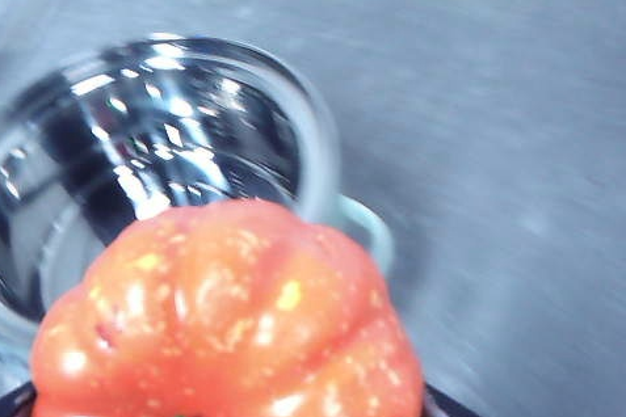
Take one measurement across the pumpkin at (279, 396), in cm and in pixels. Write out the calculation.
True size: about 6.4 cm
Opposite edges: (37, 396), (420, 396)
Size in the image = 420 - 37 = 383 px
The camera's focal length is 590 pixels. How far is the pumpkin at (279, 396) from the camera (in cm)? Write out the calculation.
Distance = focal length * true size / size in the image = 590 * 6.4 / 383 = 9.9 cm
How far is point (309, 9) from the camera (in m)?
0.62
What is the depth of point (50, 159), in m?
0.43
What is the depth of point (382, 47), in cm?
56.4
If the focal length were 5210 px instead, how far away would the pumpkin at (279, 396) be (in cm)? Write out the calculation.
Distance = focal length * true size / size in the image = 5210 * 6.4 / 383 = 87.1 cm
